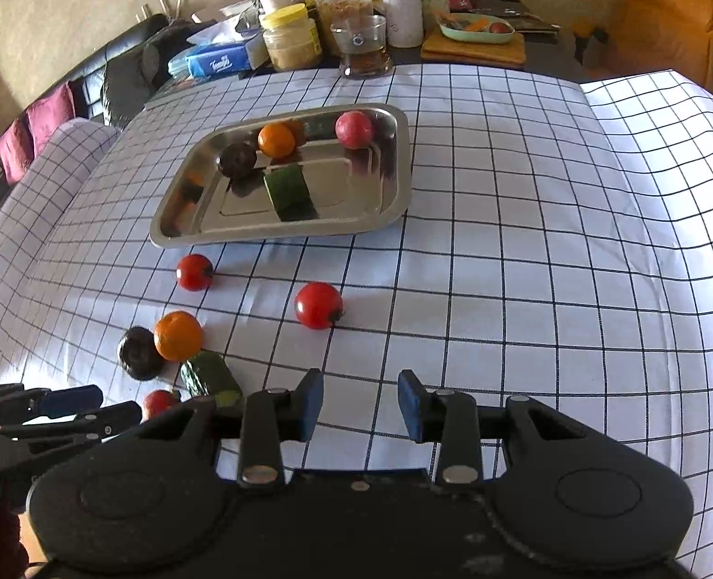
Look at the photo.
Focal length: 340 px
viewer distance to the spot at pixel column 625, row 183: 27.4 cm.
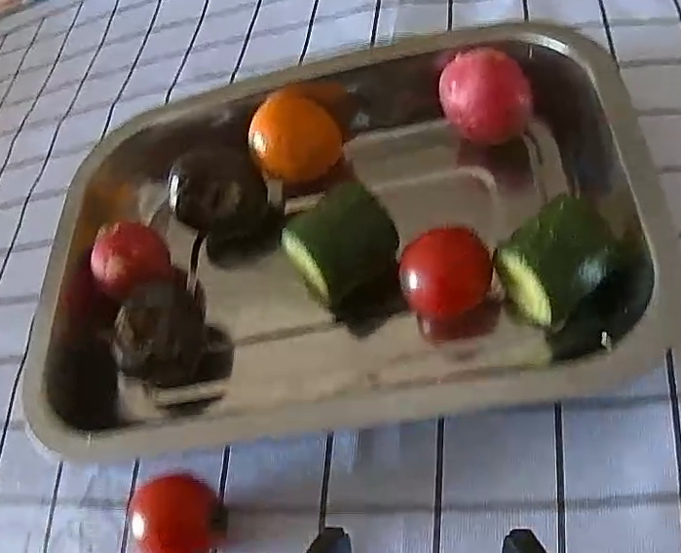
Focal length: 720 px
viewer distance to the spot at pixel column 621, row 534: 21.0 cm.
